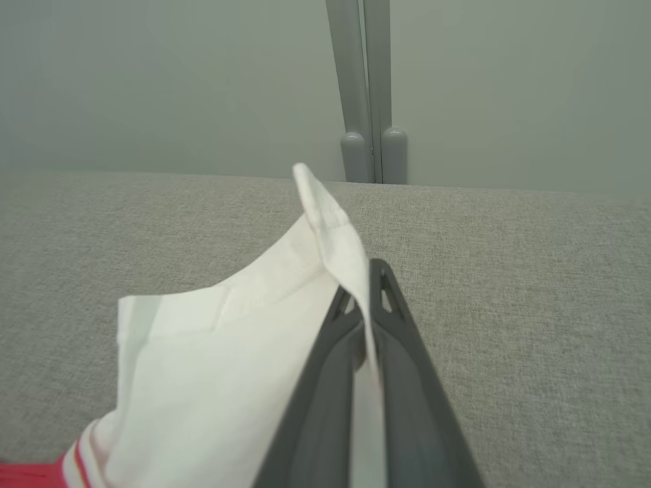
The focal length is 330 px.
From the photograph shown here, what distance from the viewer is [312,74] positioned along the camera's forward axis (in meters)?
0.426

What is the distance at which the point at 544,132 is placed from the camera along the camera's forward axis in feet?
1.294

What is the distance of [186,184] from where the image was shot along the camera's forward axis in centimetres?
23.8

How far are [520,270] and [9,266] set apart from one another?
0.289 m

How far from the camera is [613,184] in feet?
1.358

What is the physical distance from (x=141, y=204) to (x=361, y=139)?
1.054 ft

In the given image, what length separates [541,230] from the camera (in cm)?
16.5

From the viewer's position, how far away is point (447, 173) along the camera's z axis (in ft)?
1.585

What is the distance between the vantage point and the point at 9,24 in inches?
18.05

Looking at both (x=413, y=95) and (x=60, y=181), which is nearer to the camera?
(x=60, y=181)

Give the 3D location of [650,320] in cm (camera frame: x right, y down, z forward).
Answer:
(13.9, 3.3, 12.8)

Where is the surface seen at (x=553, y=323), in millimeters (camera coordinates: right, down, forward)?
(96, 34, 132)

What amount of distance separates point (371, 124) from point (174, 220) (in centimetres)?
32.8

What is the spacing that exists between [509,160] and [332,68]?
0.266 meters

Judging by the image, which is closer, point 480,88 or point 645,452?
point 645,452

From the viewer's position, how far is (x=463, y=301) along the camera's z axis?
14.4 cm
